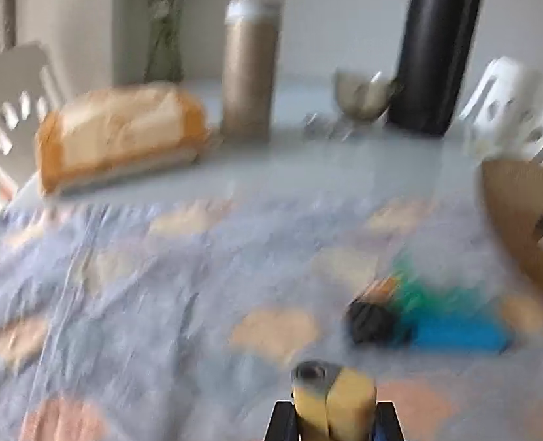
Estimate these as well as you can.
Q: Tell me how far into the scene the spot at (71, 166) sits, measured from the camera. Roughly is fine.
A: Roughly 15 in
Q: how much farther is the spot at (523, 198) compared to the spot at (102, 332)
Roughly is fine.
A: Roughly 5 in
Q: How much is the distance from the spot at (283, 253) to the spot at (102, 332)? Roughly is fine.
A: Roughly 6 in
Q: For this photo, is the spot at (174, 17) or the spot at (479, 217) closer to the camera?
A: The spot at (479, 217)
Q: Along the viewing direction, how far away is the spot at (283, 253)? Roughly is fine.
A: Roughly 12 in
